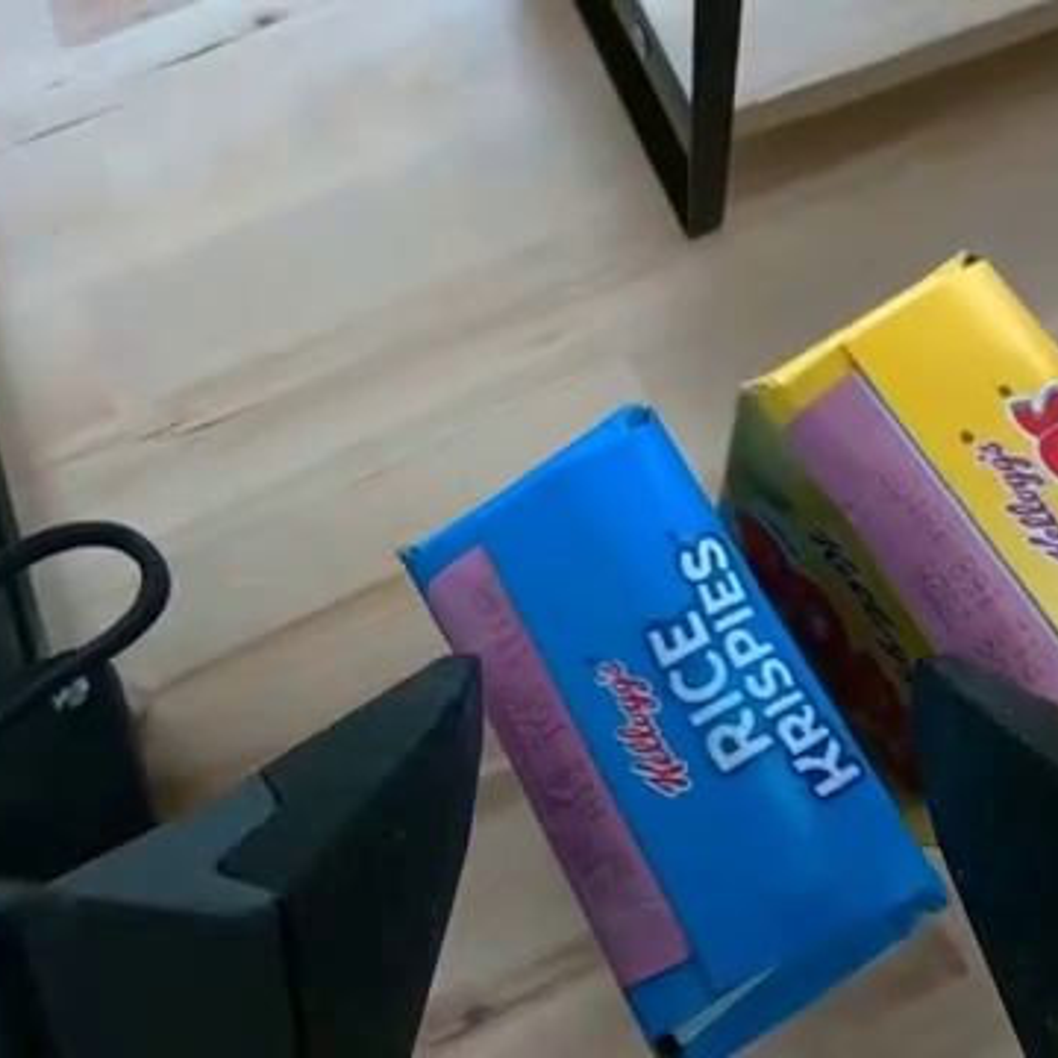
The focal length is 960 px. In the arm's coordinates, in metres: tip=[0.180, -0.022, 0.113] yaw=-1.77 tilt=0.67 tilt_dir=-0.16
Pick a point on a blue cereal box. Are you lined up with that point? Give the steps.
Blue cereal box: at (674, 733)
Where the gripper would land if lowered vertically: (706, 716)
Offset right in the image ≈ -0.005 m
Offset up in the image ≈ -0.003 m
Image right, in the arm's axes = (cos(yaw), sin(yaw)) = (cos(-1.77), sin(-1.77)) = (-0.198, -0.980)
Image up, in the arm's axes = (-sin(yaw), cos(yaw)) = (0.980, -0.198)
Move = offset right × image right + offset up × image up = -0.005 × (-0.198, -0.980) + (-0.003) × (0.980, -0.198) = (-0.002, 0.005) m
Goal = tip + move = (0.180, -0.022) + (-0.002, 0.005) = (0.178, -0.017) m
Length of the move = √((-0.002)² + 0.005²) = 0.005 m
Lined up (within 0.02 m)? 0.005 < 0.02, so yes
